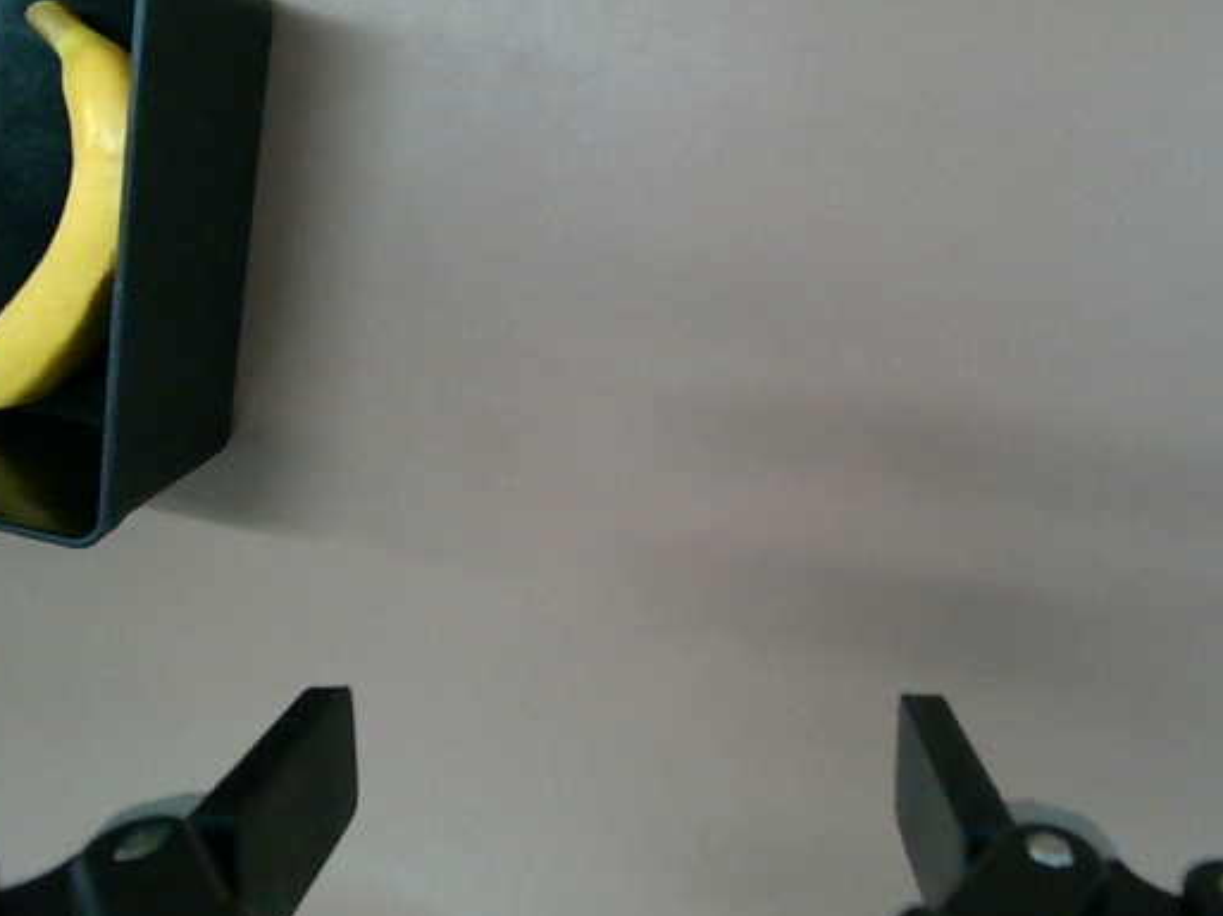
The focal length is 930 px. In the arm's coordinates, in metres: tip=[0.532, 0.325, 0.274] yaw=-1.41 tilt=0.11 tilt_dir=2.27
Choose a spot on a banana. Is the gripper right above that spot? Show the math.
Banana: pixel (60, 234)
Spot straight below the gripper: (722, 406)
Offset right in the picture ≈ -0.290 m
Offset up in the picture ≈ 0.087 m
Picture right, in the arm's axes = (cos(yaw), sin(yaw)) = (cos(-1.41), sin(-1.41)) = (0.160, -0.987)
Picture up, in the arm's axes = (-sin(yaw), cos(yaw)) = (0.987, 0.160)
Move = offset right · picture right + offset up · picture up = -0.290 · (0.160, -0.987) + 0.087 · (0.987, 0.160) = (0.039, 0.300) m
Target = tip + move = (0.532, 0.325) + (0.039, 0.300) = (0.571, 0.625) m
Distance to move = √(0.039² + 0.300²) = 0.303 m
Lined up (within 0.02 m)? 0.303 ≥ 0.02, so no
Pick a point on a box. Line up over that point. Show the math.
Box: pixel (179, 234)
Spot straight below the gripper: (722, 406)
Offset right in the picture ≈ -0.218 m
Offset up in the picture ≈ 0.085 m
Picture right, in the arm's axes = (cos(yaw), sin(yaw)) = (cos(-1.41), sin(-1.41)) = (0.160, -0.987)
Picture up, in the arm's axes = (-sin(yaw), cos(yaw)) = (0.987, 0.160)
Move = offset right · picture right + offset up · picture up = -0.218 · (0.160, -0.987) + 0.085 · (0.987, 0.160) = (0.049, 0.229) m
Target = tip + move = (0.532, 0.325) + (0.049, 0.229) = (0.581, 0.554) m
Distance to move = √(0.049² + 0.229²) = 0.234 m
Already lined up (within 0.02 m)? 0.234 ≥ 0.02, so no
